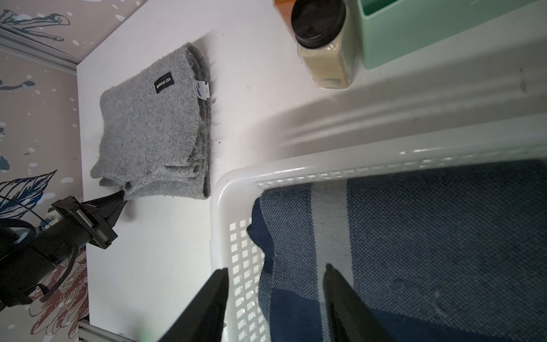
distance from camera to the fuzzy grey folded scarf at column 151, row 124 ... 347 mm
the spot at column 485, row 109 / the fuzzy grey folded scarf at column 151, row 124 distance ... 457 mm
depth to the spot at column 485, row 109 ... 185 mm
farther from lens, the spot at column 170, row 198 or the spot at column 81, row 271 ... the spot at column 81, row 271
